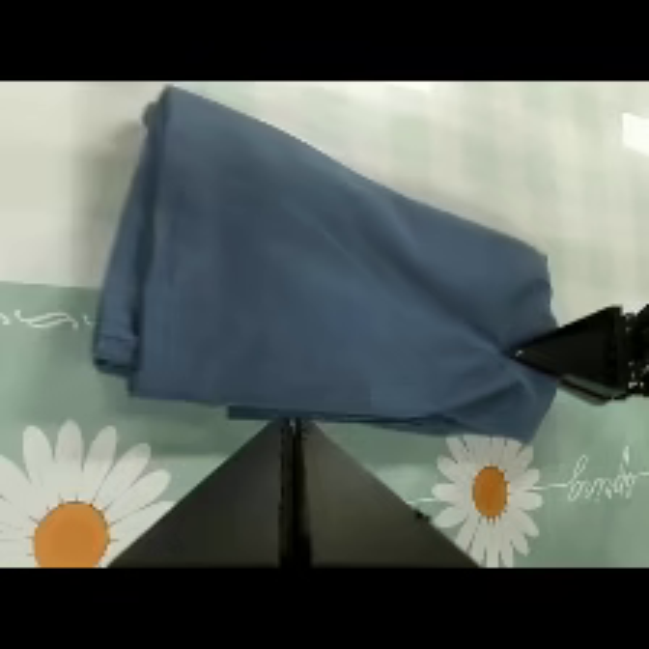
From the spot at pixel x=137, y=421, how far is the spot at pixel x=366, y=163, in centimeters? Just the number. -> 24.9
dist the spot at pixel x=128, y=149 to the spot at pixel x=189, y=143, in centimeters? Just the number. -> 3.6
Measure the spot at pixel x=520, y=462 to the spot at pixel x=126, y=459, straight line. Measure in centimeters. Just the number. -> 32.2
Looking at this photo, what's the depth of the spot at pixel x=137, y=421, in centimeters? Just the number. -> 38.4
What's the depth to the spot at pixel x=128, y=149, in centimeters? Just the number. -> 40.2
